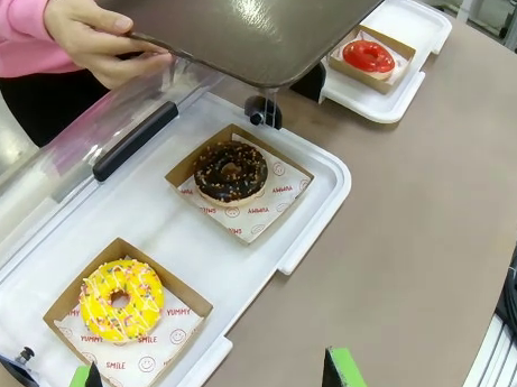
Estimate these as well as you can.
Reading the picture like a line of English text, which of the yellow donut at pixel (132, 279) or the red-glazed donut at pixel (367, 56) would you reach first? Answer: the yellow donut
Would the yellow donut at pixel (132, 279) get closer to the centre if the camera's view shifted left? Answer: yes
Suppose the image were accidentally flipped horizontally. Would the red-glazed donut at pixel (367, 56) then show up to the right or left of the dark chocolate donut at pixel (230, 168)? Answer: left
